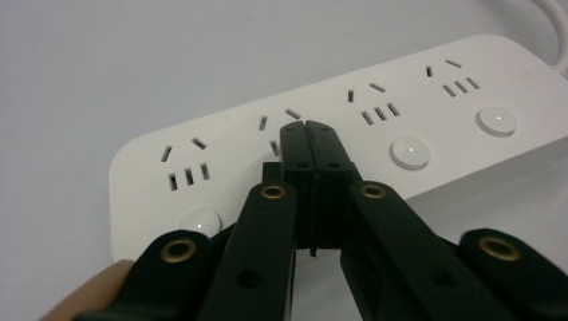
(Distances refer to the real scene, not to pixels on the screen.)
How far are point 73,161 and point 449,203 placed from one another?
19.5cm

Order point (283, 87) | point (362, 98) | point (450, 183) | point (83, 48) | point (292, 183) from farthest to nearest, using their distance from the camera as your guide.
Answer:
point (83, 48) > point (283, 87) > point (362, 98) > point (450, 183) > point (292, 183)

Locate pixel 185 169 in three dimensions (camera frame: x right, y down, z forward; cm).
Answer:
(-3.9, 0.3, 11.6)

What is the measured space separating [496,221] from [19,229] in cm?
22.4

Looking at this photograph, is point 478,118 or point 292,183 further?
point 478,118

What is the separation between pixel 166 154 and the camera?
0.12 metres

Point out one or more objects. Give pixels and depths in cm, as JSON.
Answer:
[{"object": "smooth white plastic power strip", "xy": [403, 134], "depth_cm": 12.2}]

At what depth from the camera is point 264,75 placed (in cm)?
18.9

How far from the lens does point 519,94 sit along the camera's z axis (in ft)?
0.43

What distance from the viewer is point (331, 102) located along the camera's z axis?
133 mm

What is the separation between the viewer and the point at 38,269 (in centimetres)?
12.9

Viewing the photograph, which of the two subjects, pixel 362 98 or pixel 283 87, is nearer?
pixel 362 98

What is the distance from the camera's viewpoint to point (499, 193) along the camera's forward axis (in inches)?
5.36

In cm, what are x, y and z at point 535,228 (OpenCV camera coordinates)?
(11.1, 3.0, 12.7)

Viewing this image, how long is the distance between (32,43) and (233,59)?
16.3 cm

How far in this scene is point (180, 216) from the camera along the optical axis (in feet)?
0.35

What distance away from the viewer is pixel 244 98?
7.04 inches

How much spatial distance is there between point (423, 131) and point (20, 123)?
8.98 inches
